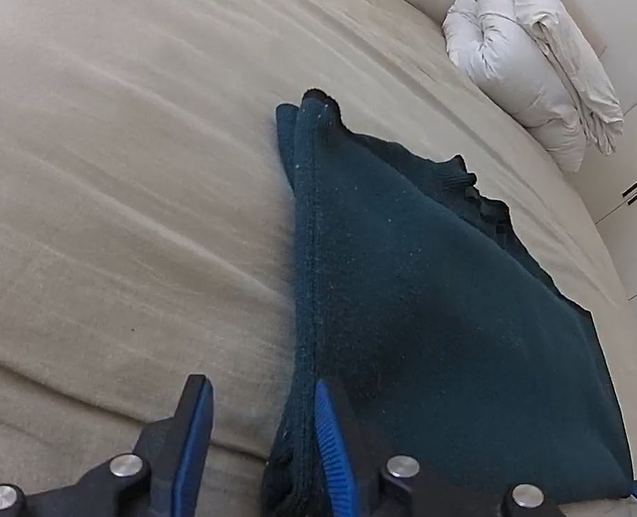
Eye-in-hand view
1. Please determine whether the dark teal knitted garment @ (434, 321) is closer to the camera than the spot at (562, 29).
Yes.
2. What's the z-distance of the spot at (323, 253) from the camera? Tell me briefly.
The depth is 20.2 cm.
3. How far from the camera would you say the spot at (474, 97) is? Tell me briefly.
Depth: 97.2 cm.
